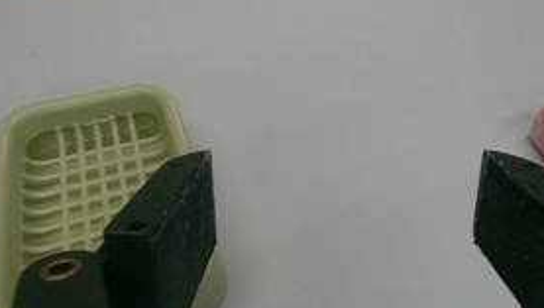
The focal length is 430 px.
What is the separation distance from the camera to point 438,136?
0.251m

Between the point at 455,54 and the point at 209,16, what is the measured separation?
7.31 inches

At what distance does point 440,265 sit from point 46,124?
0.205 meters

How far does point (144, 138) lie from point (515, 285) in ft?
0.628

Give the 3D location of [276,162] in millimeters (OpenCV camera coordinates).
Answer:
(3, 4, 238)

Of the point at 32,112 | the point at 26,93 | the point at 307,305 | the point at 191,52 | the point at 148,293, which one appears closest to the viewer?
the point at 148,293

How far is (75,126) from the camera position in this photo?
8.86 inches

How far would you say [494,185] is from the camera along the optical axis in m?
0.091

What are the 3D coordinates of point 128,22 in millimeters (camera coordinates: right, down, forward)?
(-105, -97, 321)

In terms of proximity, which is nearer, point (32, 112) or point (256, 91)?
point (32, 112)

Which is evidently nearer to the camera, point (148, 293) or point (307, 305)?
point (148, 293)

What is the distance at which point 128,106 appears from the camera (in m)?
0.229

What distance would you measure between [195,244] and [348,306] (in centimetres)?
12.0

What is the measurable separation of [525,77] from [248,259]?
234 millimetres

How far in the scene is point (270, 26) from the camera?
0.321 meters

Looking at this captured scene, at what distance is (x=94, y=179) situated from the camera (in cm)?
20.8

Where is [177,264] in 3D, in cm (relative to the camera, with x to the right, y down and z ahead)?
(-1.7, 2.0, 7.8)

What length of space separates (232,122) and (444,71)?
15.4 centimetres

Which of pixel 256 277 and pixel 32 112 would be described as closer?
pixel 256 277

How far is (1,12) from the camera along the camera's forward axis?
325mm

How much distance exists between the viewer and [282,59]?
295 millimetres

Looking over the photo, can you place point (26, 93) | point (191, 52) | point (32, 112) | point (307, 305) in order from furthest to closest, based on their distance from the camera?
point (191, 52)
point (26, 93)
point (32, 112)
point (307, 305)

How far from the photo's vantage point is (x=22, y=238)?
18.3 cm
